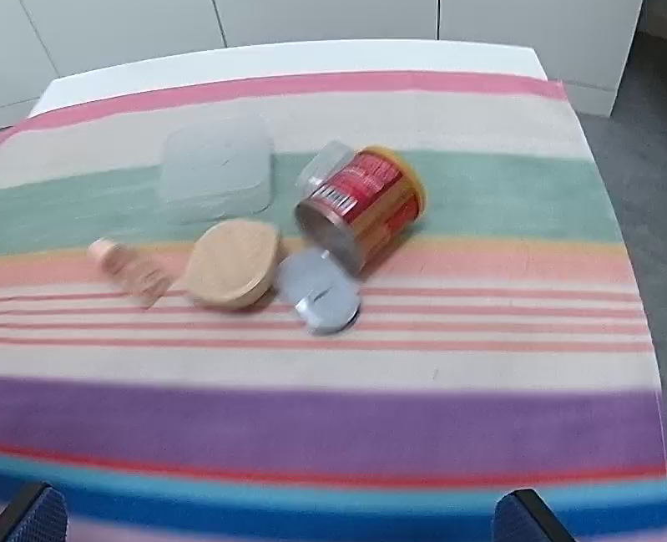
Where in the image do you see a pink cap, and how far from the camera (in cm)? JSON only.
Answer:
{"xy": [133, 271], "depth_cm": 34.0}

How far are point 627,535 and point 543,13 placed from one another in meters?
1.015

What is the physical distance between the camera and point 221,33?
3.466ft

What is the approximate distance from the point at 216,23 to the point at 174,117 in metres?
0.728

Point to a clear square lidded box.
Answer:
[218, 167]

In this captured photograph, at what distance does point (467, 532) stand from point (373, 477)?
0.192 ft

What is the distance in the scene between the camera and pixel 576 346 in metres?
0.288

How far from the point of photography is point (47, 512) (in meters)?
0.087

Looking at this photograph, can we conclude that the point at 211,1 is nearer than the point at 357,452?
No

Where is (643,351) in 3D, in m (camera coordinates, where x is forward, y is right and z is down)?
(0.282, 0.198, 0.043)

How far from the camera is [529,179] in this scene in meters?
0.367

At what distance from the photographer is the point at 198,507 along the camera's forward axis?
0.810 ft

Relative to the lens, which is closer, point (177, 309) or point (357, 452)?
point (357, 452)

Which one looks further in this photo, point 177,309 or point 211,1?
point 211,1

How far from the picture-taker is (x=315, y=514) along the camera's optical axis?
9.56 inches

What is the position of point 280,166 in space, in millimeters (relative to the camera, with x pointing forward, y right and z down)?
(389, -39, -81)

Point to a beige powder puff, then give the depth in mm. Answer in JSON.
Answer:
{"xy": [234, 263], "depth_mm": 315}

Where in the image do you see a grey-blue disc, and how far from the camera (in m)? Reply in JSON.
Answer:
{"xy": [318, 296], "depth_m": 0.306}

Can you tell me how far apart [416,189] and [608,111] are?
1.055m

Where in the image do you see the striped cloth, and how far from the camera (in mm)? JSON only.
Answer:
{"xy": [266, 417], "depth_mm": 275}

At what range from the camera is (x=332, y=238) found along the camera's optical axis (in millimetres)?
304

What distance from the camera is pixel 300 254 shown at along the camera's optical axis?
0.321 metres
